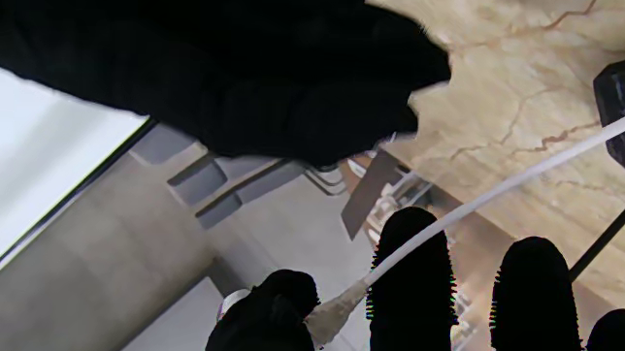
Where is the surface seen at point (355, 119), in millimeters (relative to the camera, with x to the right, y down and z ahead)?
(14, -17, 169)

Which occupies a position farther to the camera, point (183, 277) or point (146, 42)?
point (183, 277)

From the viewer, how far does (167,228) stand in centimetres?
92.8

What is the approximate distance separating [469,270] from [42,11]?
1.716 feet

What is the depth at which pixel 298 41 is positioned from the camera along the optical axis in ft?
0.590

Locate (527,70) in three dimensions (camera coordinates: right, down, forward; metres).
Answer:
(0.121, -0.059, 0.295)

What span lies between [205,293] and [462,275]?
39.4cm

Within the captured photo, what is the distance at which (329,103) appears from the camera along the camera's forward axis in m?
0.168

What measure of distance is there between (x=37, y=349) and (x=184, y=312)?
0.276 meters

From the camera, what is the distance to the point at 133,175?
990mm

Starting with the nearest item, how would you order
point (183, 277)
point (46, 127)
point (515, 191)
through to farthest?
point (515, 191) → point (183, 277) → point (46, 127)

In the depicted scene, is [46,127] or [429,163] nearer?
[429,163]

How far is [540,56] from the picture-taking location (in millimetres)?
277

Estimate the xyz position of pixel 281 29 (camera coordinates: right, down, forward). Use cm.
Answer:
(-0.8, -4.5, 18.2)

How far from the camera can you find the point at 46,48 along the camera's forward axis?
17.1cm

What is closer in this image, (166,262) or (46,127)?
(166,262)

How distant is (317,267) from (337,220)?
0.077m

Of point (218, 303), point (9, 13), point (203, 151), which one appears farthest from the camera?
point (203, 151)

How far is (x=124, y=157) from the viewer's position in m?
1.005

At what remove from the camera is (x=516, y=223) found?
504 millimetres

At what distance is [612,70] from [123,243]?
0.859 m

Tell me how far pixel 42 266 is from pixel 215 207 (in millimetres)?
316

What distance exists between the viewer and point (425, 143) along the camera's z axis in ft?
1.809
